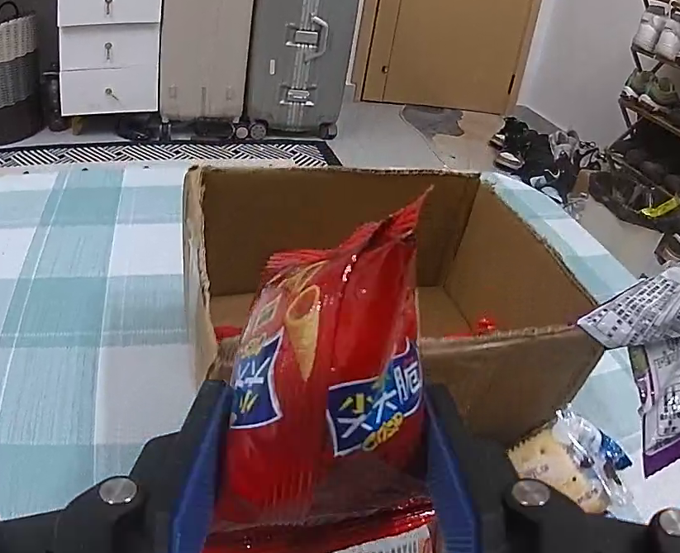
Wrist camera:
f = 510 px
Q1. From where this photo was taken, how far away is the open cardboard box at pixel 506,357?
A1. 0.242 m

Q2. Does the camera see the checked tablecloth at pixel 10,340 from a shorter distance than the spot at 428,4?
A2. yes

Q3. Please tell me the depth of the red snack bag at pixel 332,374 as seen from the camera.
A3. 0.101 m

Q4. distance camera the spot at 233,455
A4. 0.103 m

